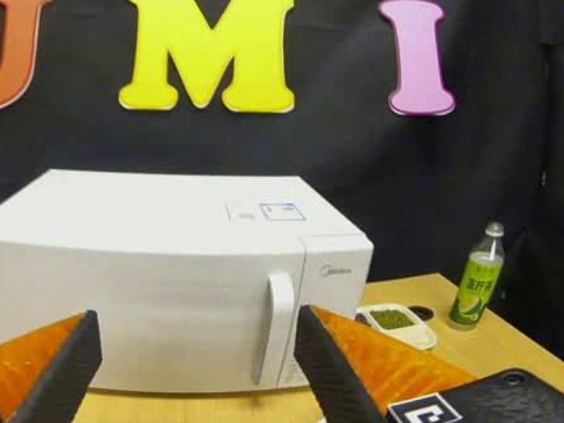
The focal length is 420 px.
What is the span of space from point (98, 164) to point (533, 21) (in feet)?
3.944

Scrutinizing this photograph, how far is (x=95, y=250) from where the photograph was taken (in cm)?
35.1

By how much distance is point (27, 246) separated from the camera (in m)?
0.334

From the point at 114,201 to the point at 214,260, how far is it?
185mm

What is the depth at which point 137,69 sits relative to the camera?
0.703m

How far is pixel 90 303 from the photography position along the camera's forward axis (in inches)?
14.65

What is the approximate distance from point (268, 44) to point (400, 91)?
1.039ft

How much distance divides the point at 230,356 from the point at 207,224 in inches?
6.92

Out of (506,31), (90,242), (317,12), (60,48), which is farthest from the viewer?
(506,31)

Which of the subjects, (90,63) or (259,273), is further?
(90,63)

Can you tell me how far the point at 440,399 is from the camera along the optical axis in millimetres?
86

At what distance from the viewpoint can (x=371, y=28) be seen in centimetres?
79.4

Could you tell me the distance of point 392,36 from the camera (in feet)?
2.648

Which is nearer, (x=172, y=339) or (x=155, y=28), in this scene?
(x=172, y=339)

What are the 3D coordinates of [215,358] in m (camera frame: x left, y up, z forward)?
(0.067, -0.192, 0.438)

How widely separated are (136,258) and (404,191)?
71.1cm

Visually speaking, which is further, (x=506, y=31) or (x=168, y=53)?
(x=506, y=31)

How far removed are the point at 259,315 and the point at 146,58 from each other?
23.00 inches

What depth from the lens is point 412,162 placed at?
0.913 m

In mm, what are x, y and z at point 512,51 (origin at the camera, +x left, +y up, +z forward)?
(-642, 436, 901)

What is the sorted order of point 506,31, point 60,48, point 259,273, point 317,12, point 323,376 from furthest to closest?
1. point 506,31
2. point 317,12
3. point 60,48
4. point 259,273
5. point 323,376

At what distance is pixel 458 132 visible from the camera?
0.928 metres

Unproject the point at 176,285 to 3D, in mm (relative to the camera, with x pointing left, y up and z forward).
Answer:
(99, -84, 384)
